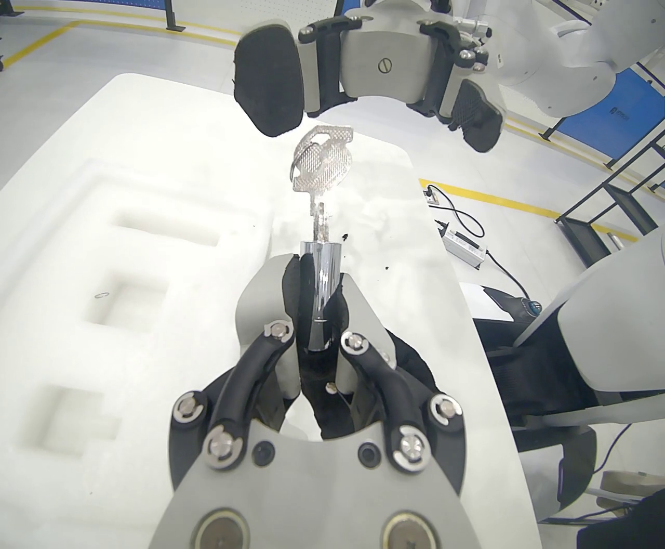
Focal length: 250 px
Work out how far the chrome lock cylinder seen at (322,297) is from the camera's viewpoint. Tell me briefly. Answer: From the lens, the chrome lock cylinder seen at (322,297) is about 4.3 inches away.
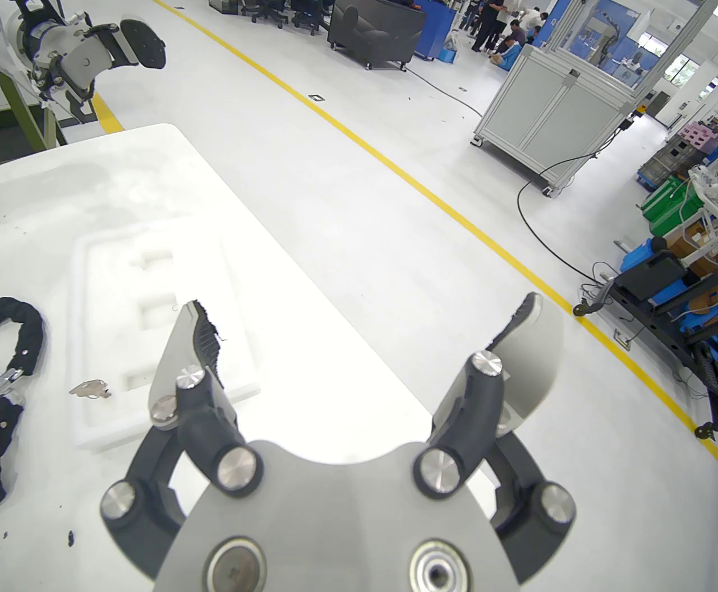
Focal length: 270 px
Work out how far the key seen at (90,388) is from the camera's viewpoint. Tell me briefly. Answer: From the lens, the key seen at (90,388) is about 10.7 inches away.
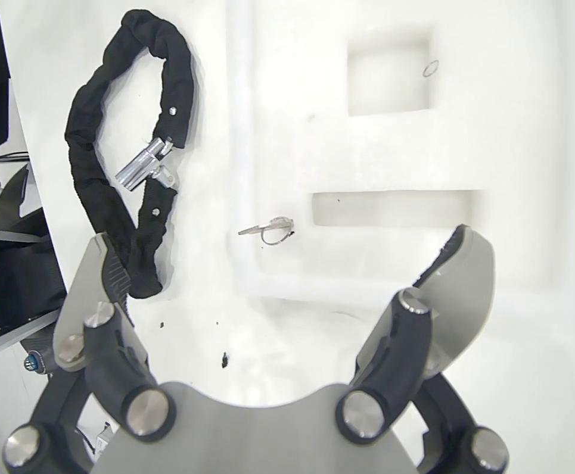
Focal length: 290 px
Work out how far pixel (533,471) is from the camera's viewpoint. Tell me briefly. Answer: From the lens, pixel (533,471) is about 8.0 inches away.
